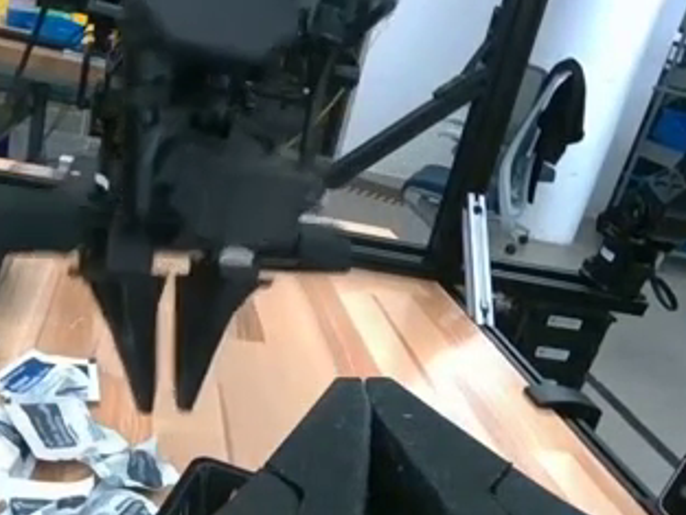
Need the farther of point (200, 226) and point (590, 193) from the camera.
Probably point (590, 193).

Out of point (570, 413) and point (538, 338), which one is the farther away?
Point (538, 338) is deeper.

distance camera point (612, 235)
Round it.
I'd estimate 89cm.

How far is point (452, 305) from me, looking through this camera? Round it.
75cm or so.

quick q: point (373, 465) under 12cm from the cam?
yep

